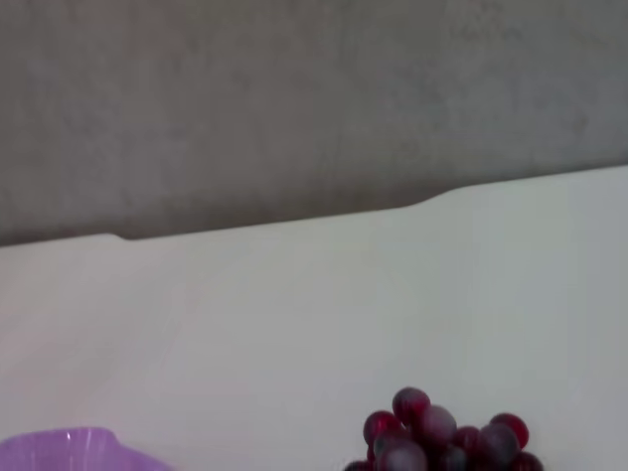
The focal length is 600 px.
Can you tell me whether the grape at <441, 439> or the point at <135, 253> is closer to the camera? grape at <441, 439>
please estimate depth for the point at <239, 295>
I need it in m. 0.503
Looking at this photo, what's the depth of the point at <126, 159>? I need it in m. 0.659
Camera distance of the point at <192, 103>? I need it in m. 0.597
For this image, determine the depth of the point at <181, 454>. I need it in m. 0.366
